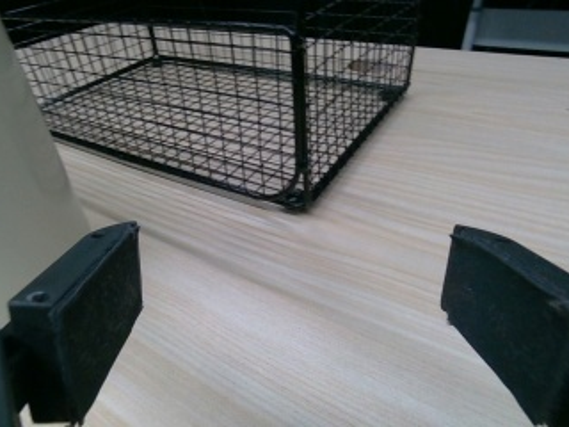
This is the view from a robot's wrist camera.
Q: Straight-line distance, the surface at (322, 260) to the surface at (319, 196)? Measure in centimetres.
A: 5.7 cm
Q: Guess how far the surface at (100, 201) is from the lens. Measure in centimetres.
A: 25.2 cm
Q: Say which is more distant from the camera: the surface at (322, 260) or the surface at (208, 193).
A: the surface at (208, 193)
